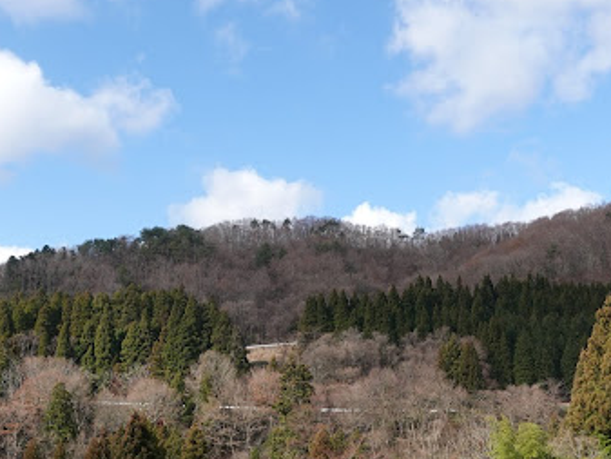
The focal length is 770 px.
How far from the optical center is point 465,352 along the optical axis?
116 ft

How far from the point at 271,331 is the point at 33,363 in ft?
68.7

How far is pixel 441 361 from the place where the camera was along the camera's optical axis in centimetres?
3637

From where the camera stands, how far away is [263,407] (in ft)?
105

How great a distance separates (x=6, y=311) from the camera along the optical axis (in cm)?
4660

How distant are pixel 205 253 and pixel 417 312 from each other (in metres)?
32.0

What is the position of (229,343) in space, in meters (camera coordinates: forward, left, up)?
(39.35, 3.95, -5.93)

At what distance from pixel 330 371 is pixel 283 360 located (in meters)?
3.42

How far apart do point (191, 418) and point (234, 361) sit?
16.9 ft

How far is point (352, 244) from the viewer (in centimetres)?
8021

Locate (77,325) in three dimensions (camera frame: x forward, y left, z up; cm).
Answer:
(4529, 1373, -579)

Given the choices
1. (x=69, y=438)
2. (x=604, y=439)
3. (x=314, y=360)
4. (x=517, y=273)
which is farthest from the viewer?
(x=517, y=273)

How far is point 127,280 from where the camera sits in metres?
65.7

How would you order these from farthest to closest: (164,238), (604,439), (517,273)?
1. (164,238)
2. (517,273)
3. (604,439)

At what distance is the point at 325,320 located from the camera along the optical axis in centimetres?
4585

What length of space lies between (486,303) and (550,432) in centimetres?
2552

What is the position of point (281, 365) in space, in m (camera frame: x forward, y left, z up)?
(36.91, 1.16, -6.60)

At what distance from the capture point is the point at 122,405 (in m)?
33.9

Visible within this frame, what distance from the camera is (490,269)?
218ft

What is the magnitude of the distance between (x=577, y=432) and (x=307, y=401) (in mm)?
14218

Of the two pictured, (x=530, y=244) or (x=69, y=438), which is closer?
(x=69, y=438)

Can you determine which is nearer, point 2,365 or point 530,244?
point 2,365
